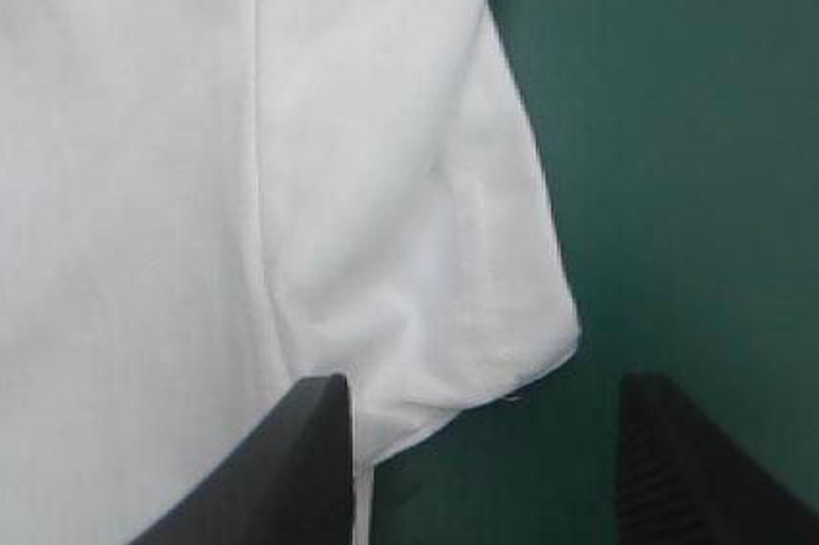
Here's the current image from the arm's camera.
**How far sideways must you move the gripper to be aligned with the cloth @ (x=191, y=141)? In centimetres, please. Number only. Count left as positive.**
6.2

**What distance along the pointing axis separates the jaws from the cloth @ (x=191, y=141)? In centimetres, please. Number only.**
9.6

